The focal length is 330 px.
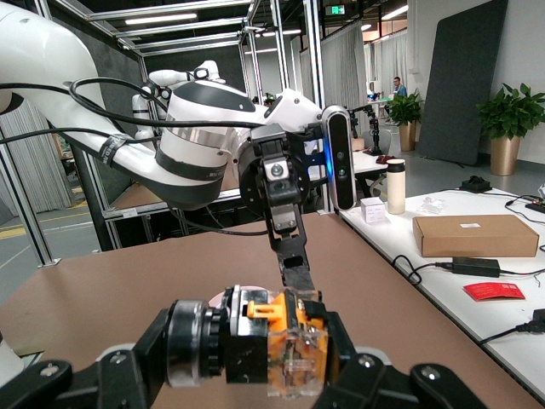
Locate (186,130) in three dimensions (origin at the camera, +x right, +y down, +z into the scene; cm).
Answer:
(-9.9, -8.5, 37.3)

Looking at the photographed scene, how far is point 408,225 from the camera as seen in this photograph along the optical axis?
1.189 metres

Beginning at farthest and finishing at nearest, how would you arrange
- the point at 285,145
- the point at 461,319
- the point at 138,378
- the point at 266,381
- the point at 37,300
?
1. the point at 37,300
2. the point at 461,319
3. the point at 285,145
4. the point at 266,381
5. the point at 138,378

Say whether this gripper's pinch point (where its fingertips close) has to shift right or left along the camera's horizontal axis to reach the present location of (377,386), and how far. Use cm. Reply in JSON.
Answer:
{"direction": "right", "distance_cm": 4.2}

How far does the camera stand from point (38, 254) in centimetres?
122.8

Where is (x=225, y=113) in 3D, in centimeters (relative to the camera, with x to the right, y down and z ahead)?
(-5.4, -10.1, 36.2)

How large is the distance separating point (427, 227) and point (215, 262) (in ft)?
2.258

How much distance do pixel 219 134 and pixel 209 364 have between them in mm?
289

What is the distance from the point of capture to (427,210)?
1293mm

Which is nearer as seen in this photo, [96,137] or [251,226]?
[96,137]

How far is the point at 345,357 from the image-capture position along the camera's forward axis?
0.117m

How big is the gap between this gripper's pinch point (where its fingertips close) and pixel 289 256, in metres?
0.214

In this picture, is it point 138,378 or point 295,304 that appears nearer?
point 138,378

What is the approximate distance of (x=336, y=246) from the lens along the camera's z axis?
43.36 inches

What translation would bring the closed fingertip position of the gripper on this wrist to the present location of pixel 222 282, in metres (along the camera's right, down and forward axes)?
(-0.144, 0.168, 0.816)

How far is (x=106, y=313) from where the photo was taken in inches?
35.29

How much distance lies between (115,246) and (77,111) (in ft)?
5.629

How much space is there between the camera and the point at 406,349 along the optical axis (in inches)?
25.50

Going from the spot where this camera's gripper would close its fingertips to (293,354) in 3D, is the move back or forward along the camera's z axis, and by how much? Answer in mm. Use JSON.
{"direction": "back", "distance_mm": 36}

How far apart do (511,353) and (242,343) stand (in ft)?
2.291

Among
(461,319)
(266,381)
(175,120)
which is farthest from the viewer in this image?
(461,319)

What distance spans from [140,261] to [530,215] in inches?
54.52

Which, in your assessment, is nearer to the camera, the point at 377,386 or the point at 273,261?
the point at 377,386

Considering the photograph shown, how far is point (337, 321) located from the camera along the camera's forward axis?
0.469 ft

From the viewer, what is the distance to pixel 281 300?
0.470ft

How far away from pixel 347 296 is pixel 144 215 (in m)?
1.424

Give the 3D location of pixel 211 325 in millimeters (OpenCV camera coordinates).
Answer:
(-25, 48, 131)
